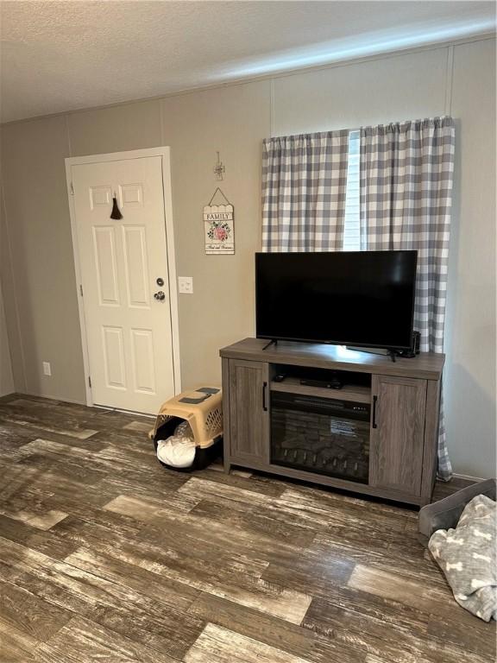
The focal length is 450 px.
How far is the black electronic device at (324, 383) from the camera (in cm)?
259.0
